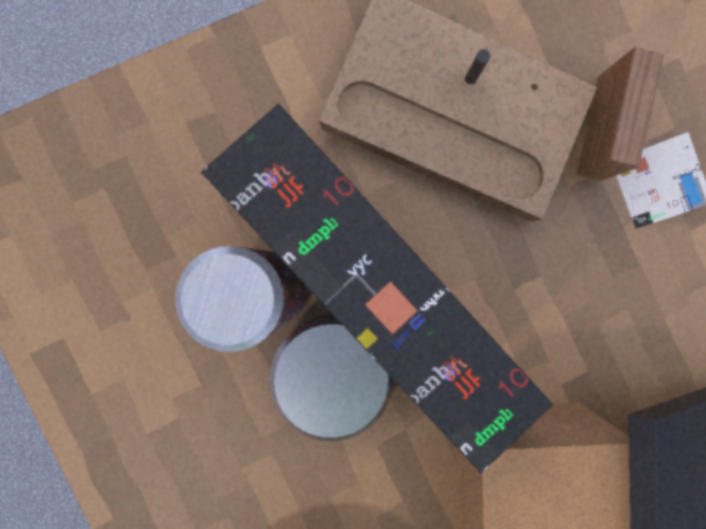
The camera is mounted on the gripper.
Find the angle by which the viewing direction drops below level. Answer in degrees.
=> 89
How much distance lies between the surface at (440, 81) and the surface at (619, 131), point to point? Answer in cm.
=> 13
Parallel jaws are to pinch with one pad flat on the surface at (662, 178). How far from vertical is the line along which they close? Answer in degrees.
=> 23
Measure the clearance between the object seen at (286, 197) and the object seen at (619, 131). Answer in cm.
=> 14
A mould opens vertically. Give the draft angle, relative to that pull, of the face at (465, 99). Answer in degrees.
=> 90
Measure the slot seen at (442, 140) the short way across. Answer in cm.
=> 3
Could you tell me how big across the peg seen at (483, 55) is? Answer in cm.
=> 1
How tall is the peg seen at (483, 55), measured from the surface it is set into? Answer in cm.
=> 4
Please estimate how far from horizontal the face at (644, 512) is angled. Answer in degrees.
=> 56
